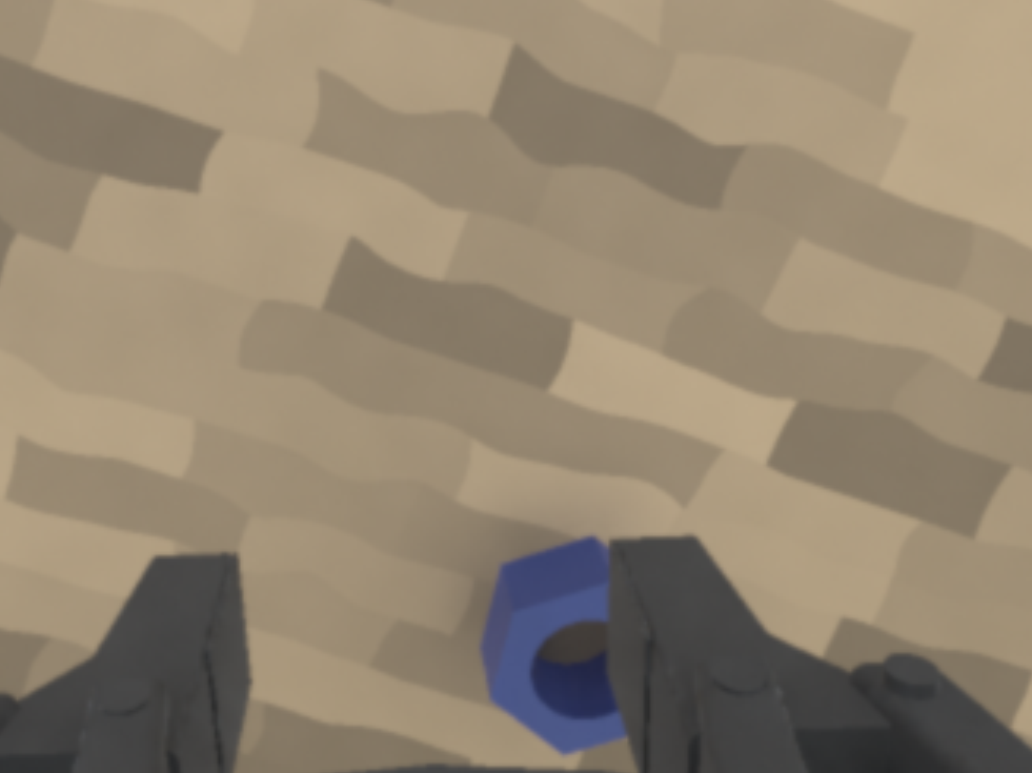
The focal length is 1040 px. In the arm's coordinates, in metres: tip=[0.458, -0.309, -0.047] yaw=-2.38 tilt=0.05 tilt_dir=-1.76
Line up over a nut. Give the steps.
Nut: pixel (525, 619)
Going straight down, the gripper lands at: (411, 487)
Error right in the picture ≈ 0.015 m
Error up in the picture ≈ -0.014 m
Picture right, in the arm's axes = (cos(yaw), sin(yaw)) = (cos(-2.38), sin(-2.38)) = (-0.724, -0.690)
Picture up, in the arm's axes = (-sin(yaw), cos(yaw)) = (0.690, -0.724)
Move = error right × picture right + error up × picture up = 0.015 × (-0.724, -0.690) + (-0.014) × (0.690, -0.724) = (-0.021, 0.000) m
Target = tip + move = (0.458, -0.309) + (-0.021, 0.000) = (0.437, -0.309) m
Distance to move = √((-0.021)² + 0.000²) = 0.021 m
Lined up before moving (within 0.02 m)? 0.021 ≥ 0.02, so no
